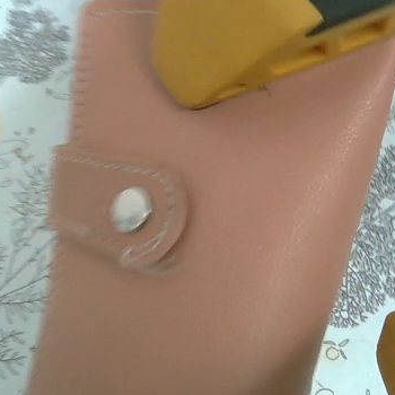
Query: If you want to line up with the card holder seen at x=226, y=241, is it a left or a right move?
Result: right
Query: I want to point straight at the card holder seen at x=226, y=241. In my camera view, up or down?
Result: up
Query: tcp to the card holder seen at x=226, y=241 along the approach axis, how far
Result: 0.8 cm
